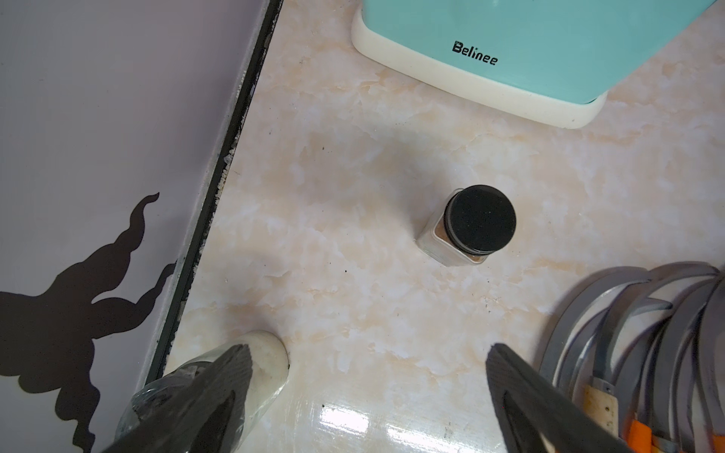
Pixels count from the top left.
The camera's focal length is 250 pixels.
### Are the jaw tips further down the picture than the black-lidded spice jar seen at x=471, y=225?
Yes

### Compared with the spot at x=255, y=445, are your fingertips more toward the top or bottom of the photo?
Top

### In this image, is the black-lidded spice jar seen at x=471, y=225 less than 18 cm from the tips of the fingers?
Yes

